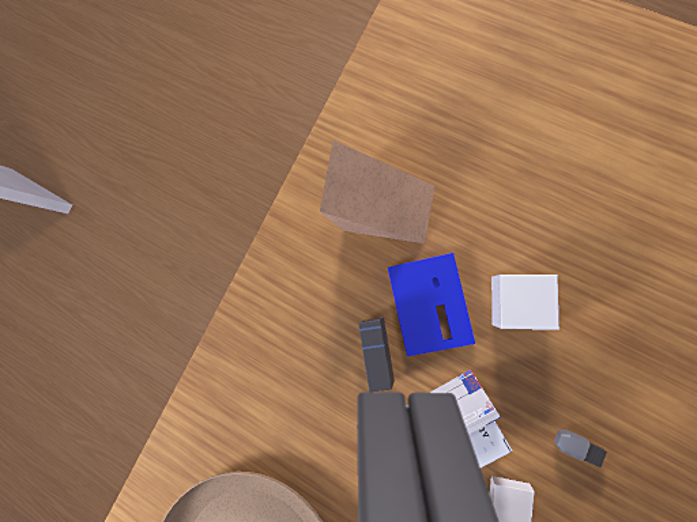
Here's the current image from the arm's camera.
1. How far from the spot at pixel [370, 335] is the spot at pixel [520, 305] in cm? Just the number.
13.0
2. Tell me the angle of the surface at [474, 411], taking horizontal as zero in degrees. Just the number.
75
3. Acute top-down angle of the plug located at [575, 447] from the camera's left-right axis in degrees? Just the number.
22
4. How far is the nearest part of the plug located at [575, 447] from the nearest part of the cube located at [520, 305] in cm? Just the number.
9.2
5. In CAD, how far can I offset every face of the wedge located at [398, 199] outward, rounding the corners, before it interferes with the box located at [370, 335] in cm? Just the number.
7.9
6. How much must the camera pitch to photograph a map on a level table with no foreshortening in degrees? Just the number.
11
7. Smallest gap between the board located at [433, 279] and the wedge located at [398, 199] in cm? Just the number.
1.6
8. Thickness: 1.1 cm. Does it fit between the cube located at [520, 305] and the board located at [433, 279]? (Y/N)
Y
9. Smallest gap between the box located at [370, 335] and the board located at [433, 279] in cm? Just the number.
1.5
